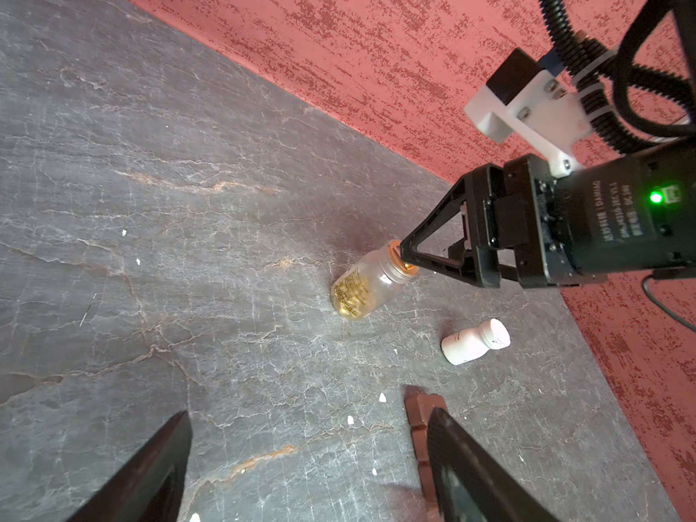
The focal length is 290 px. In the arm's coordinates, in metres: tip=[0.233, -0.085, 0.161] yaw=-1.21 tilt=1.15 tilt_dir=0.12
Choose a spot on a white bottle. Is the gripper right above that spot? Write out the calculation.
White bottle: at (470, 343)
Where the gripper would land: (198, 462)
Offset right in the picture ≈ 0.291 m
Offset up in the picture ≈ 0.116 m
Picture right, in the arm's axes = (cos(yaw), sin(yaw)) = (cos(-1.21), sin(-1.21)) = (0.353, -0.936)
Picture up, in the arm's axes = (-sin(yaw), cos(yaw)) = (0.936, 0.353)
Move = offset right · picture right + offset up · picture up = 0.291 · (0.353, -0.936) + 0.116 · (0.936, 0.353) = (0.211, -0.231) m
New position = tip + move = (0.233, -0.085) + (0.211, -0.231) = (0.444, -0.316) m
Length of the move = √(0.211² + (-0.231)²) = 0.313 m
Lined up (within 0.02 m)? 0.313 ≥ 0.02, so no
